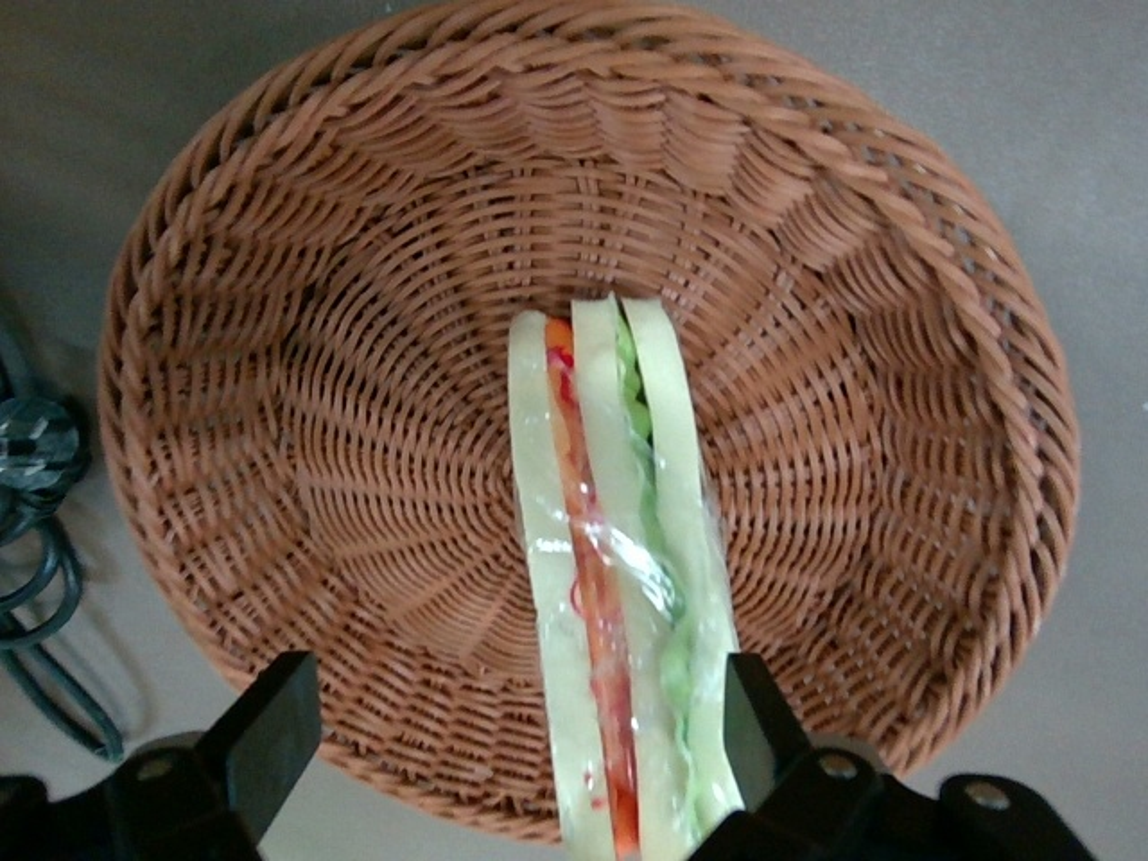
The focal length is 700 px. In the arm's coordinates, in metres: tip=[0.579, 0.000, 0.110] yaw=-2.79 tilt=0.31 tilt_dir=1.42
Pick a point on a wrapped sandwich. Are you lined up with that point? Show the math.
Wrapped sandwich: at (610, 574)
Where the gripper would land: (538, 624)
Gap right in the picture ≈ 0.017 m
Gap up in the picture ≈ 0.010 m
Picture right, in the arm's axes = (cos(yaw), sin(yaw)) = (cos(-2.79), sin(-2.79)) = (-0.939, -0.344)
Picture up, in the arm's axes = (-sin(yaw), cos(yaw)) = (0.344, -0.939)
Move = gap right × picture right + gap up × picture up = 0.017 × (-0.939, -0.344) + 0.010 × (0.344, -0.939) = (-0.013, -0.015) m
Goal = tip + move = (0.579, 0.000) + (-0.013, -0.015) = (0.566, -0.015) m
Length of the move = √((-0.013)² + (-0.015)²) = 0.01985 m
Lined up (within 0.02 m)? 0.01985 < 0.02, so yes
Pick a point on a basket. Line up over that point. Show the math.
Basket: at (323, 359)
Where the gripper would land: (538, 624)
Gap right in the picture ≈ -0.091 m
Gap up in the picture ≈ 0.040 m
Picture right, in the arm's axes = (cos(yaw), sin(yaw)) = (cos(-2.79), sin(-2.79)) = (-0.939, -0.344)
Picture up, in the arm's axes = (-sin(yaw), cos(yaw)) = (0.344, -0.939)
Move = gap right × picture right + gap up × picture up = -0.091 × (-0.939, -0.344) + 0.040 × (0.344, -0.939) = (0.099, -0.006) m
Goal = tip + move = (0.579, 0.000) + (0.099, -0.006) = (0.678, -0.006) m
Length of the move = √(0.099² + (-0.006)²) = 0.099 m
Lined up before moving (within 0.02 m)? 0.099 ≥ 0.02, so no
